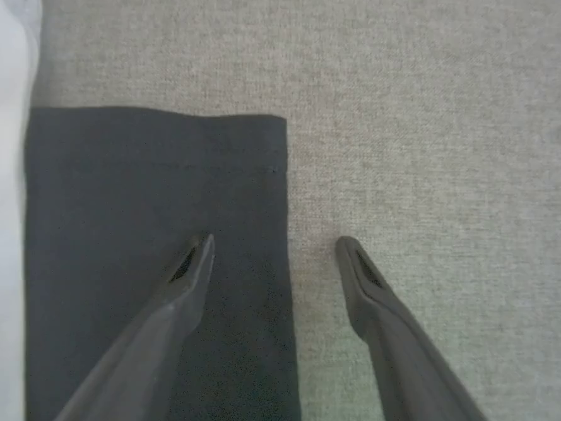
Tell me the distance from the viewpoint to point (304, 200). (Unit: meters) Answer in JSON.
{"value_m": 0.096}
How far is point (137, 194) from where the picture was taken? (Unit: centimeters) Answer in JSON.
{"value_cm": 9.0}
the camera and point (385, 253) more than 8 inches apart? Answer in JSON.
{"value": false}
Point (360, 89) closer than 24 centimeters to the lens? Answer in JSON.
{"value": true}
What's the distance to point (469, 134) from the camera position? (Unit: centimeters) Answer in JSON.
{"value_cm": 10.5}
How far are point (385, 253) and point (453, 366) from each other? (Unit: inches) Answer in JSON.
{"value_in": 1.6}
